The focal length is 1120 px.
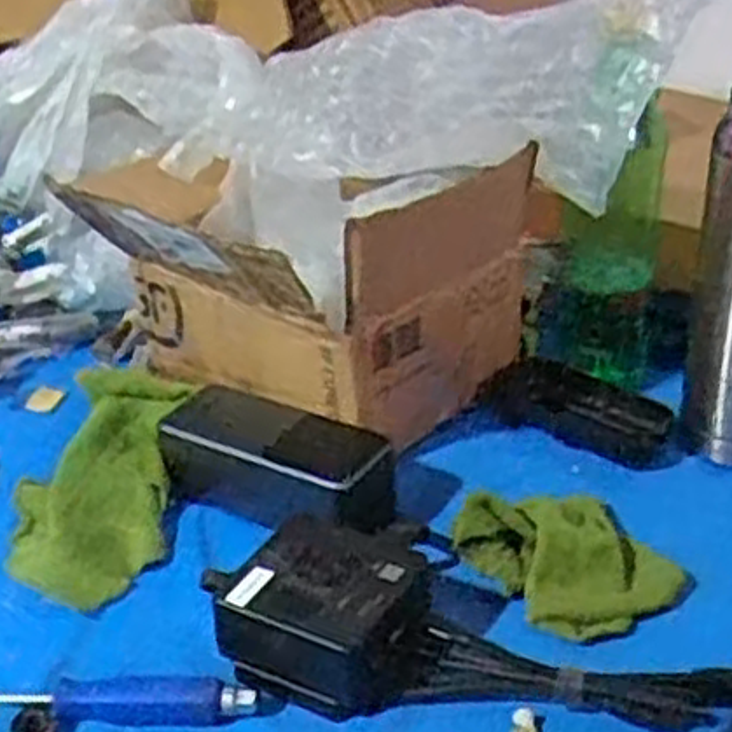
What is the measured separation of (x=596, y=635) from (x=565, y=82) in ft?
0.988

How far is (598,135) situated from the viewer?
24.41 inches

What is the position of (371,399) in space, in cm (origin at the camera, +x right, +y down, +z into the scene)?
(0.3, 1.9, 62.2)

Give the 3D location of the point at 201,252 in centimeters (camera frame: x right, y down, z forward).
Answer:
(-8.5, -5.9, 59.5)

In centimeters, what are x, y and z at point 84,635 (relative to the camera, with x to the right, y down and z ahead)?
(-13.5, 13.0, 54.6)

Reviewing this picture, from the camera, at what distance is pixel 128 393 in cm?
69.9

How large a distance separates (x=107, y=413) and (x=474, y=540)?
246 mm

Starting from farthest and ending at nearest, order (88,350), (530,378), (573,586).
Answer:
(88,350) → (530,378) → (573,586)

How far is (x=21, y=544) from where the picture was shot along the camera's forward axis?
0.602 metres

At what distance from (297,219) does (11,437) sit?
0.229 metres

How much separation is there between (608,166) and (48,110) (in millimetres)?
435

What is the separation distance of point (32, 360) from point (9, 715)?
0.323 metres

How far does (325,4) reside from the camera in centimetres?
81.5

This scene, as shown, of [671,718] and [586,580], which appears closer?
[671,718]

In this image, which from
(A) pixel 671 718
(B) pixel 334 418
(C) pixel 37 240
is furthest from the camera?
(C) pixel 37 240

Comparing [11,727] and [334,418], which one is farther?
[334,418]

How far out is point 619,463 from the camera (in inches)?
25.39

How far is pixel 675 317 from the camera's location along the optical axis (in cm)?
70.5

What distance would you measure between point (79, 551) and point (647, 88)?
1.277 feet

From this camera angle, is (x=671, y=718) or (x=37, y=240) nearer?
(x=671, y=718)

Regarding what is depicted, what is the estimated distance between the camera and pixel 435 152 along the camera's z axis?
0.633 metres

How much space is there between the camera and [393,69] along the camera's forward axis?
0.656 metres

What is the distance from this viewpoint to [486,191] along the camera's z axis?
604mm
